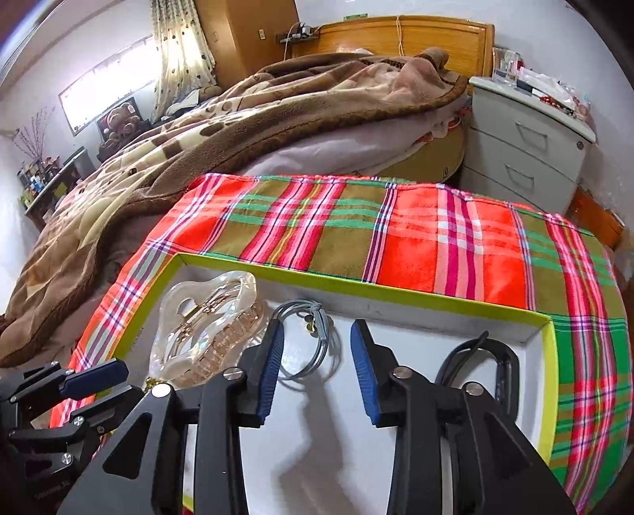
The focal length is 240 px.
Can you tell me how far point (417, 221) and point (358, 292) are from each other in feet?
0.311

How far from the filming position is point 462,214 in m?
0.185

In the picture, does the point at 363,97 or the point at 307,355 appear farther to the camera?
the point at 363,97

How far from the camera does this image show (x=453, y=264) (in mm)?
158

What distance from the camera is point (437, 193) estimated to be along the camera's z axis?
0.201 m

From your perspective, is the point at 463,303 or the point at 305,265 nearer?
the point at 463,303

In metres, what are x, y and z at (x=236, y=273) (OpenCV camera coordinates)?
(-0.052, 0.005, 0.154)

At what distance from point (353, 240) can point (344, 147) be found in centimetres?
30.3

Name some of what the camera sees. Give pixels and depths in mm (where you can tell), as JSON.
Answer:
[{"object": "small gold charm", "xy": [310, 326], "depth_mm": 153}, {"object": "black carabiner-shaped ring", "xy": [511, 369]}]

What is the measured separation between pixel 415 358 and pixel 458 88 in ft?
2.448

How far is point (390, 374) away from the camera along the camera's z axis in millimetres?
78

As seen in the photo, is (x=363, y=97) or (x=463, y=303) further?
(x=363, y=97)

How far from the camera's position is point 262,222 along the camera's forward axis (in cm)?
23.2

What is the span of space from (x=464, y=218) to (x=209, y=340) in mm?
216

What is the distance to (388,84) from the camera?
63.4cm

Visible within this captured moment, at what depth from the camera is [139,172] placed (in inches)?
21.38

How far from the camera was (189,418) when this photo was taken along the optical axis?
0.063m

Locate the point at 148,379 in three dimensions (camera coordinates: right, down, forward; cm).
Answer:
(-12.9, 8.8, 14.1)
